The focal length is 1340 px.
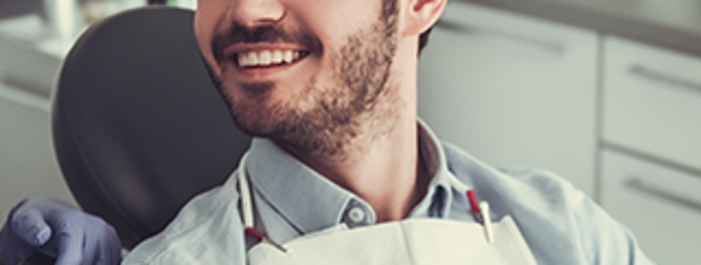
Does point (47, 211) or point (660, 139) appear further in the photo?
point (660, 139)

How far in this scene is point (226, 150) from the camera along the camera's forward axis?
135cm

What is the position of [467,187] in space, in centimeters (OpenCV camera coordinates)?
(11, 5, 128)

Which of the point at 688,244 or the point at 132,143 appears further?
the point at 688,244

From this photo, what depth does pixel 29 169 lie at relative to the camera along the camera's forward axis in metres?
2.60

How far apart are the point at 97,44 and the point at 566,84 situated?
4.13 ft

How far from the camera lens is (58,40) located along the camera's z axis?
2475 mm

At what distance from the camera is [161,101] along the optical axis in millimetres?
1331

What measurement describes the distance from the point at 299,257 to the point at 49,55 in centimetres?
141

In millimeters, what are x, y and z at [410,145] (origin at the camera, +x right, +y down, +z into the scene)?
(57, 13, 1284)

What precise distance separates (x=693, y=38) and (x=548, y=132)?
0.39 m

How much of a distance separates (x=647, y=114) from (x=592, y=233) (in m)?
1.06

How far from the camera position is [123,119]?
1296 millimetres

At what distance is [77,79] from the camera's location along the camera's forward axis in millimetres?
1291

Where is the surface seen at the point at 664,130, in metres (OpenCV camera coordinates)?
(0.53, 0.00, 2.29)

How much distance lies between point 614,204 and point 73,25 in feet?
3.46

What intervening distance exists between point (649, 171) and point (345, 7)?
1.31 m

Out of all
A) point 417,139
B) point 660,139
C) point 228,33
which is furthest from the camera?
point 660,139

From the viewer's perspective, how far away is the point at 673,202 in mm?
2314

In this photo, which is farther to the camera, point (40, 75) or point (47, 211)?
point (40, 75)

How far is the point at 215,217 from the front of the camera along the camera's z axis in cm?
117

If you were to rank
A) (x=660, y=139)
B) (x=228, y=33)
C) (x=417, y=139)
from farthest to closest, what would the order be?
(x=660, y=139), (x=417, y=139), (x=228, y=33)

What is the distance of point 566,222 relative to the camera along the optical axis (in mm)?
1259
